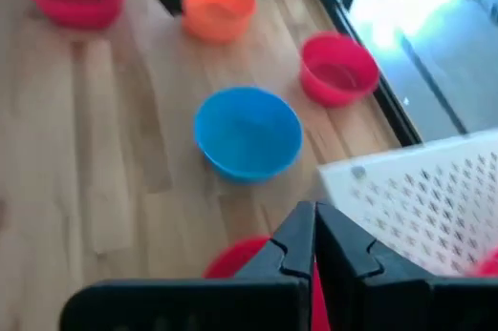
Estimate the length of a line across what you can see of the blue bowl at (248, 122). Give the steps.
Real size ≈ 11.2 cm
Opposite edges: (211, 161), (286, 103)
Size in pixels = √((286 − 211)² + (161 − 103)²) = 95 px
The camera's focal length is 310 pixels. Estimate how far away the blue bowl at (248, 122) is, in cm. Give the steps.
Depth = focal length × real size / size in pixels = 310 × 11.2 / 95 = 36.5 cm
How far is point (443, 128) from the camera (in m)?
1.830
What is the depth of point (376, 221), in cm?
20.2
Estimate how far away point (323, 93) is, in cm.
42.3
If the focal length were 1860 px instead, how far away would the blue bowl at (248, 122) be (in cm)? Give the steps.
Depth = focal length × real size / size in pixels = 1860 × 11.2 / 95 = 219.3 cm
